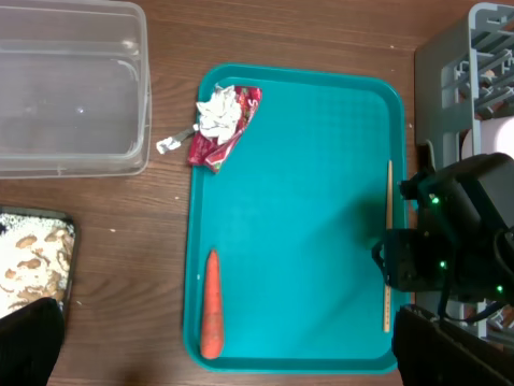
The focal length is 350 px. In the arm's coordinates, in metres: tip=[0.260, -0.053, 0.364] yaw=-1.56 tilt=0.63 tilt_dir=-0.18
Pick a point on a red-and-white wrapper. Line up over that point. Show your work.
Red-and-white wrapper: pixel (210, 154)
Spot straight below the gripper: (189, 266)
Error right in the picture ~ 0.023 m
Error up in the picture ~ 0.146 m
Picture right, in the arm's axes = (cos(yaw), sin(yaw)) = (cos(-1.56), sin(-1.56)) = (0.011, -1.000)
Picture up, in the arm's axes = (-sin(yaw), cos(yaw)) = (1.000, 0.011)
Move = error right * picture right + error up * picture up = 0.023 * (0.011, -1.000) + 0.146 * (1.000, 0.011) = (0.146, -0.021) m
New position = tip + move = (0.260, -0.053) + (0.146, -0.021) = (0.406, -0.074) m
Length of the move = sqrt(0.146**2 + (-0.021)**2) = 0.148 m
Lined up before moving (within 0.02 m)? 0.148 >= 0.02, so no
